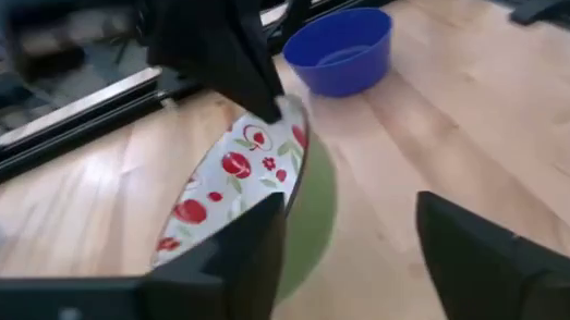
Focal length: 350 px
Ignoring sideways offset, the blue bowl at (337, 49) is ahead of the fingertips along the approach axis by 13.3 in.
To bring the jaws onto the blue bowl at (337, 49) vertically in the wrist view, the gripper should travel 0.9 in up.
